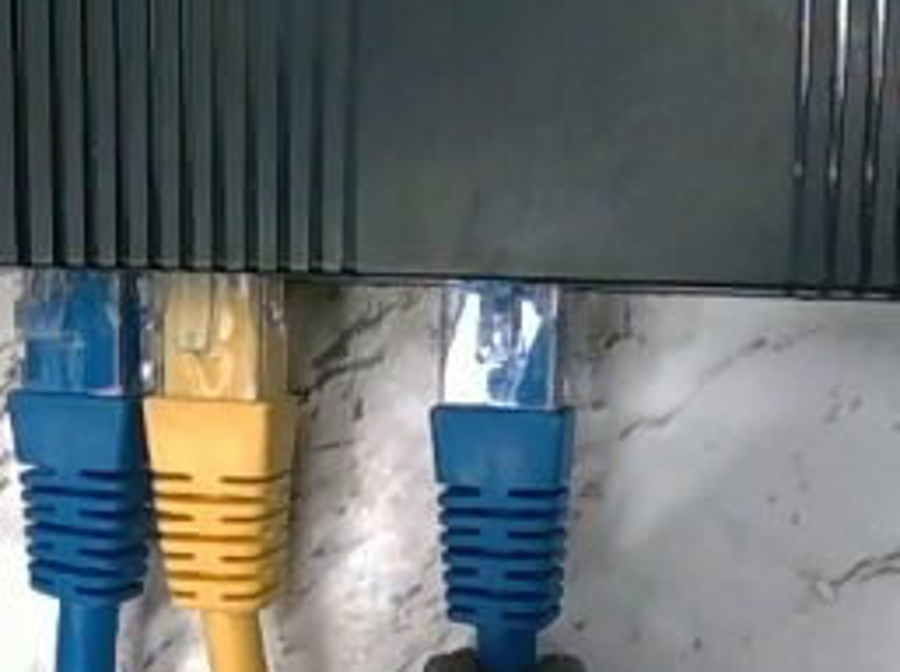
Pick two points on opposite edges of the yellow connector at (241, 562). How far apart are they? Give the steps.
Real size ≈ 1.3 cm
Endpoints: (167, 563), (290, 562)
Size in pixels = sqrt((290 - 167)^2 + (563 - 562)^2) = 123 px
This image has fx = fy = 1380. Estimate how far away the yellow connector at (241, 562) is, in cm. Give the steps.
Distance from the camera = focal length * real size / size in pixels = 1380 * 1.3 / 123 = 14.6 cm
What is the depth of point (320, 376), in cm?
15.1
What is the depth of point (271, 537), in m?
0.14
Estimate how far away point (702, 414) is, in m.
0.15
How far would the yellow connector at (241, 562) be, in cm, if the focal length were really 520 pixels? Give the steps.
Distance from the camera = focal length * real size / size in pixels = 520 * 1.3 / 123 = 5.5 cm
